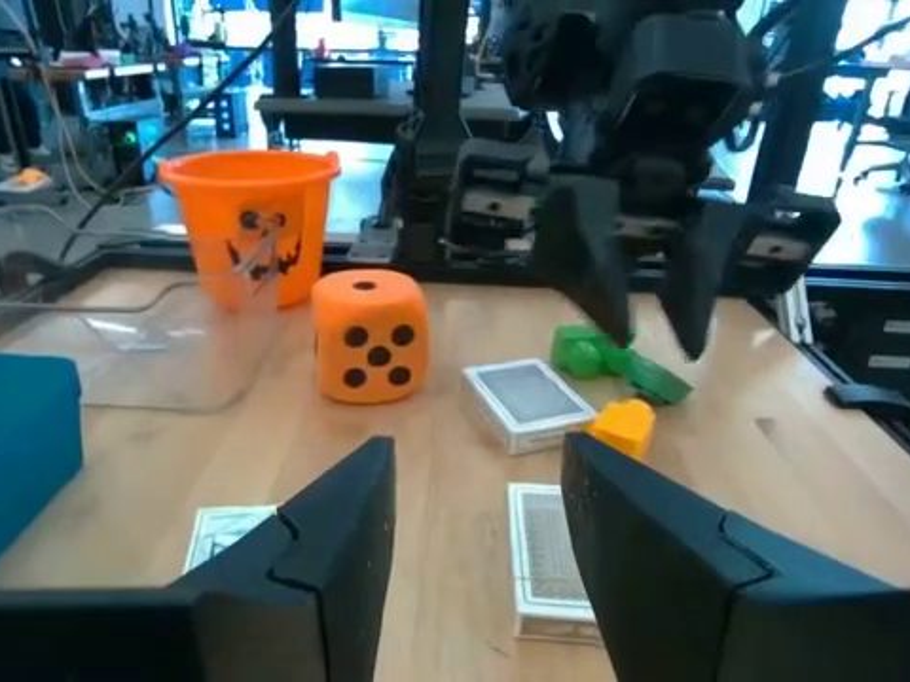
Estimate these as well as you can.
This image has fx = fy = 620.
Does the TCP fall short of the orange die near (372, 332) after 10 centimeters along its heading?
Yes.
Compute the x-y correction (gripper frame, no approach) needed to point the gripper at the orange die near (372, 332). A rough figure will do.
Left by 4 centimeters / down by 8 centimeters.
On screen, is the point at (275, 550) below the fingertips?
Yes.
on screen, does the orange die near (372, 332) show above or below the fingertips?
Above.
